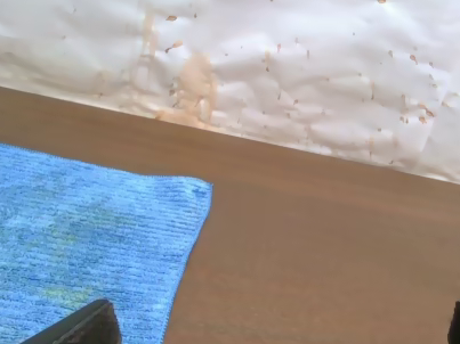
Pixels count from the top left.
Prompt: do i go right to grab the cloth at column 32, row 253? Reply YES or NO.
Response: NO

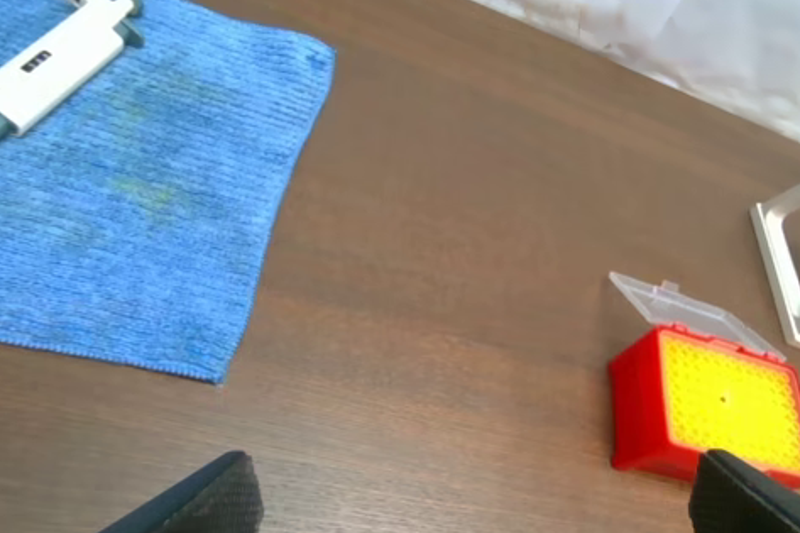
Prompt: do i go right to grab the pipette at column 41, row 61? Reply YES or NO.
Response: NO

